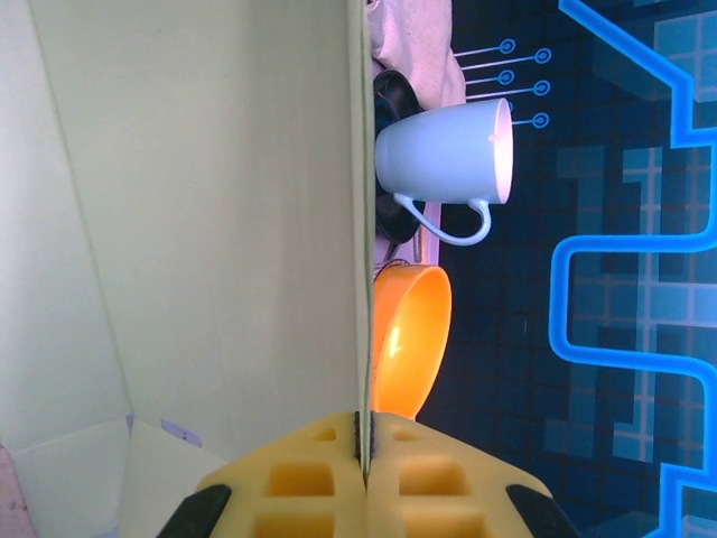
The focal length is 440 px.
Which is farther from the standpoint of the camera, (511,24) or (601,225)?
(511,24)

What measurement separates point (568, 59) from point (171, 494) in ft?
1.754

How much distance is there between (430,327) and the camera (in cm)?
32.7

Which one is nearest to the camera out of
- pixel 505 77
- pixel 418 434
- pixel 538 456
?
pixel 418 434

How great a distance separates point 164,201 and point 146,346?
0.072 metres

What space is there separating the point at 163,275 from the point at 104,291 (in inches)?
1.58

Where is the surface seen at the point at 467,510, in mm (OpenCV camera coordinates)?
(14, 31, 56)

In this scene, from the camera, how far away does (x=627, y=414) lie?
0.429 meters

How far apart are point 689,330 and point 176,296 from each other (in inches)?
17.89

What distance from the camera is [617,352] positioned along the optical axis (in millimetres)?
437

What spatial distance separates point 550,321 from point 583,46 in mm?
298

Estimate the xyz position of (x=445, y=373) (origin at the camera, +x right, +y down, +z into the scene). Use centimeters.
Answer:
(9.9, 11.7, 51.2)

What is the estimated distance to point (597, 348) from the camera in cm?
44.5

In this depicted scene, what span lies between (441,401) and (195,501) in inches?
18.99

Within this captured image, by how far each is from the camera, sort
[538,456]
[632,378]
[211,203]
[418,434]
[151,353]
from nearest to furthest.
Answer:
[418,434] < [211,203] < [151,353] < [632,378] < [538,456]

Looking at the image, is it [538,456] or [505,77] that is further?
[505,77]

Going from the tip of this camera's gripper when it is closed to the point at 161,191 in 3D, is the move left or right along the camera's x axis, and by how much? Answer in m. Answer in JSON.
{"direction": "left", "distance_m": 0.076}

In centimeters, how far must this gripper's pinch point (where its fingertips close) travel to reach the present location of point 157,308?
12.9

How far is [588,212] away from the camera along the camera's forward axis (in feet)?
1.498

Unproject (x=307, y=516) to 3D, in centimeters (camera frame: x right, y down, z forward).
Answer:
(-0.7, 3.1, 5.7)

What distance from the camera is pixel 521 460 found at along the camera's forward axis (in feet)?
1.539

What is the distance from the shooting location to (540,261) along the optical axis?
0.475 meters

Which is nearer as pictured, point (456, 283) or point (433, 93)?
point (433, 93)

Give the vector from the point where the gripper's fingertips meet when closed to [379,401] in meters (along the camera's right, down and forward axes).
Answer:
(0.012, 0.053, 0.205)

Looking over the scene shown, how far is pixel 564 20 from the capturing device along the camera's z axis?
1.569 ft

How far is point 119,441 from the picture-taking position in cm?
20.5

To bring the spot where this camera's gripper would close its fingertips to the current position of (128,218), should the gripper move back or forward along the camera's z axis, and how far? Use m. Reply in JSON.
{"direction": "forward", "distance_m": 0.082}
